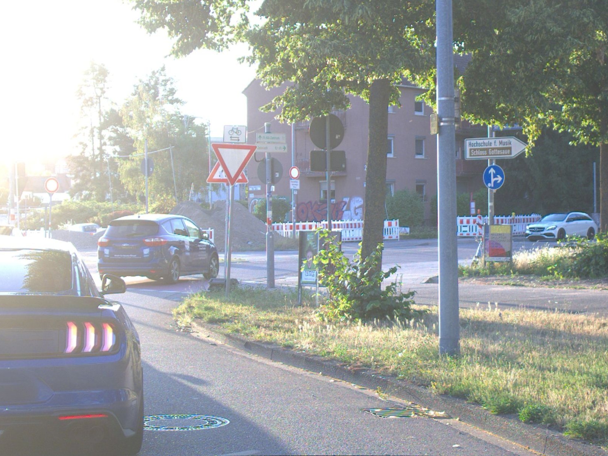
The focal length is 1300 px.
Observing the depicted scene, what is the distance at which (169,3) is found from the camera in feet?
53.7

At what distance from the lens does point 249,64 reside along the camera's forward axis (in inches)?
838

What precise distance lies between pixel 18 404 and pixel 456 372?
5.22 metres

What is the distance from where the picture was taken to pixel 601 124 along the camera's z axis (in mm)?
29478

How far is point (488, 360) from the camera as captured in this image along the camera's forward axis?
476 inches

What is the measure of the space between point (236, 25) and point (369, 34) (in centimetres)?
519

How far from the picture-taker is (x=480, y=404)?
971 cm

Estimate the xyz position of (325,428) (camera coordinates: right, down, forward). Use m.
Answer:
(0.15, 1.44, 9.42)

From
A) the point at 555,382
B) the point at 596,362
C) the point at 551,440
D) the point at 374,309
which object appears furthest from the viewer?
the point at 374,309

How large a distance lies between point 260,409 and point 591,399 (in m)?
2.57

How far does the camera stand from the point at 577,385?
10.4 meters

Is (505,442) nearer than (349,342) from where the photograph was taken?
Yes

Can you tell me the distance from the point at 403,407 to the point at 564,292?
43.2 feet

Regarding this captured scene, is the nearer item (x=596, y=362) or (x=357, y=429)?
(x=357, y=429)

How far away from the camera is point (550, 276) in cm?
2858

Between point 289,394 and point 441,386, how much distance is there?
1.36 m

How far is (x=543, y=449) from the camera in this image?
8291 mm

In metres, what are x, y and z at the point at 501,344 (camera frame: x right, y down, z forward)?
(2.13, 1.25, 14.07)

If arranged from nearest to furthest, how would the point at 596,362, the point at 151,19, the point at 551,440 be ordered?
the point at 551,440
the point at 596,362
the point at 151,19

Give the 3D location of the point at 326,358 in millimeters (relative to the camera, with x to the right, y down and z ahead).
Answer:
(228, 1286, 12936)

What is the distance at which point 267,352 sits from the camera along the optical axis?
14.4 metres

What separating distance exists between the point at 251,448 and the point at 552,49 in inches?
304

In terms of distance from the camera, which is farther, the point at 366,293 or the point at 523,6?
the point at 366,293
